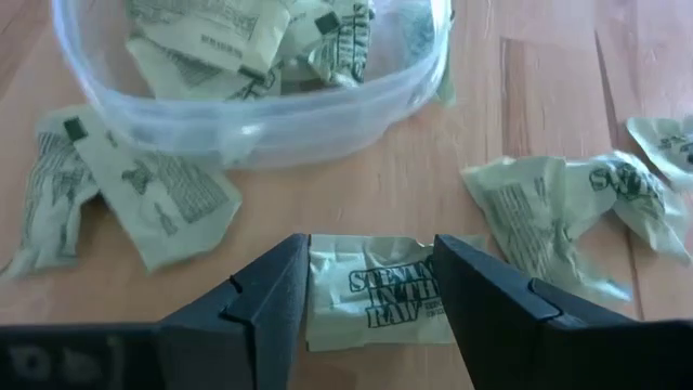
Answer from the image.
the bin at x=255, y=113 lateral offset from jaws = left 3.0 cm
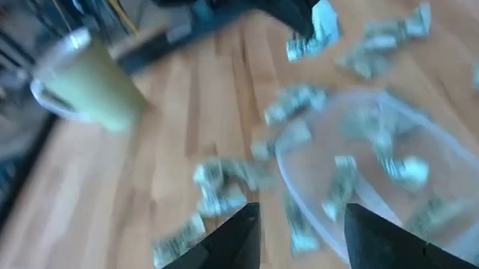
the bin at x=465, y=194 lateral offset from jaws = right 11.6 cm
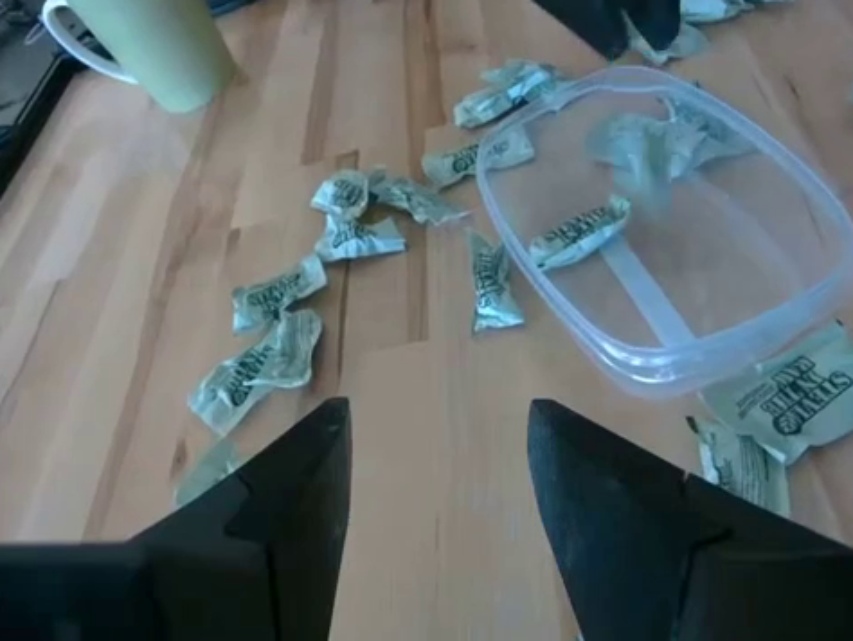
the bin at x=816, y=193 lateral offset from jaws = right 16.5 cm
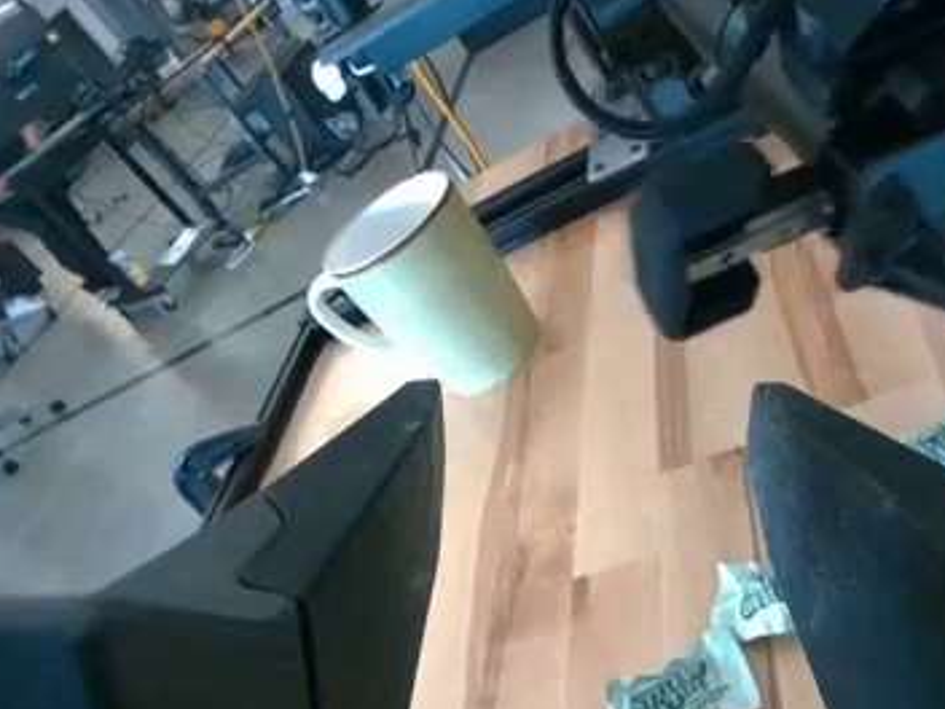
the glossy mug lateral offset from jaws = left 6.0 cm
